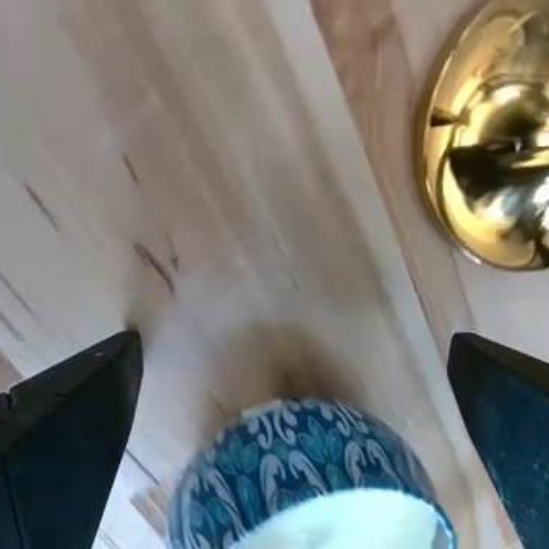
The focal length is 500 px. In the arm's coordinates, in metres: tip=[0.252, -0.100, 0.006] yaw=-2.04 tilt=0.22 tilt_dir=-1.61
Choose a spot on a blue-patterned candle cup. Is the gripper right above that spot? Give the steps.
Blue-patterned candle cup: at (310, 462)
Where the gripper would land: (290, 351)
Offset right in the image ≈ -0.004 m
Offset up in the image ≈ -0.013 m
Image right, in the arm's axes = (cos(yaw), sin(yaw)) = (cos(-2.04), sin(-2.04)) = (-0.452, -0.892)
Image up, in the arm's axes = (-sin(yaw), cos(yaw)) = (0.892, -0.452)
Move = offset right × image right + offset up × image up = -0.004 × (-0.452, -0.892) + (-0.013) × (0.892, -0.452) = (-0.010, 0.009) m
Target = tip + move = (0.252, -0.100) + (-0.010, 0.009) = (0.242, -0.091) m
Length of the move = √((-0.010)² + 0.009²) = 0.013 m
Lined up (within 0.02 m)? 0.013 < 0.02, so yes
